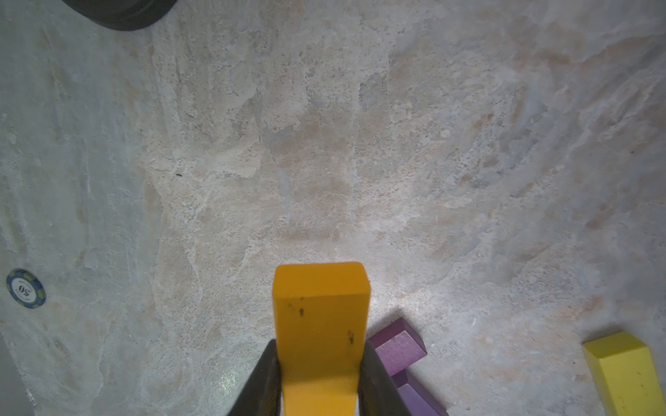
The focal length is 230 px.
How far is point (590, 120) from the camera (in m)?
0.138
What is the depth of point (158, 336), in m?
0.226
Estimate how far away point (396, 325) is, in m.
0.184
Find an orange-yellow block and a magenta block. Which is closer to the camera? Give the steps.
Orange-yellow block: pixel (320, 293), depth ≈ 6.6 cm
Magenta block: pixel (399, 344), depth ≈ 17.9 cm
Comparison: 6.6 < 17.9
Answer: orange-yellow block
